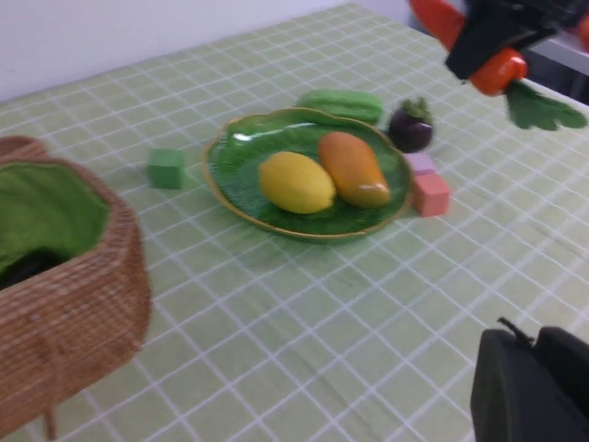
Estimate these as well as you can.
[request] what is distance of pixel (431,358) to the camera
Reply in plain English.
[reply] I'd say 19.3 inches.
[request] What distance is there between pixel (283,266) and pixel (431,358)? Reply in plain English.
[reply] That's roughly 6.6 inches.
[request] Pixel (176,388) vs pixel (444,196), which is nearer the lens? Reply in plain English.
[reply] I'd say pixel (176,388).
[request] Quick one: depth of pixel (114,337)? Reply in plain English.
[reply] I'd estimate 17.3 inches.
